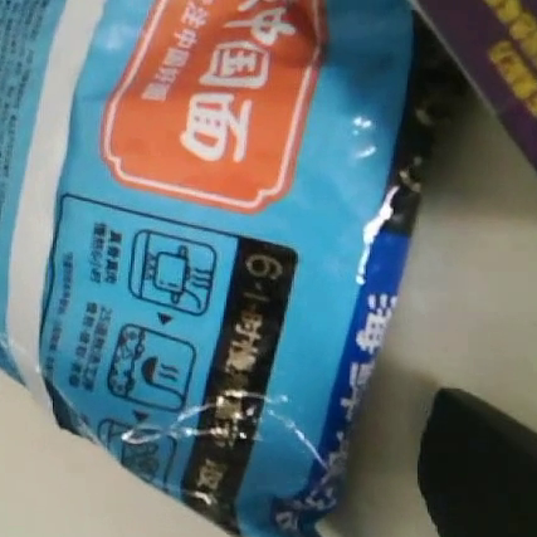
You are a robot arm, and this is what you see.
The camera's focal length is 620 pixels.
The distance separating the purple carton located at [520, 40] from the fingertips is 8.5 cm.
